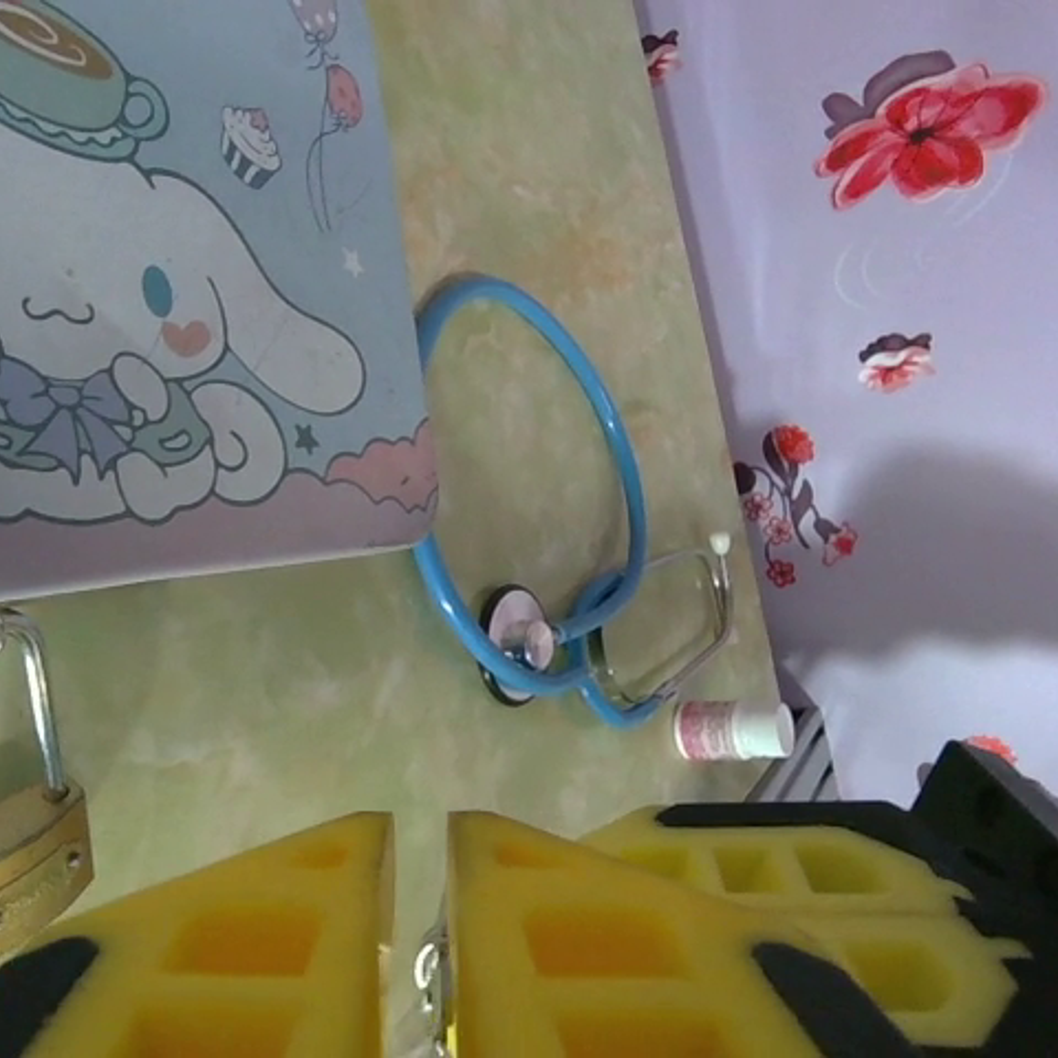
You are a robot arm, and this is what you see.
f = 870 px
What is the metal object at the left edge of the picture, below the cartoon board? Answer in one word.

Padlock

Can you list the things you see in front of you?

I see a stethoscope, a small bottle with a white cap, a brass padlock and a board with a cartoon character on a greenish surface.

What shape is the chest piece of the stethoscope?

Round, like a disc

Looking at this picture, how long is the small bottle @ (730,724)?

5.6 cm

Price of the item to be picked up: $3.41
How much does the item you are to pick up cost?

It costs $3.41

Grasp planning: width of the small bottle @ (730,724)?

2.8 cm

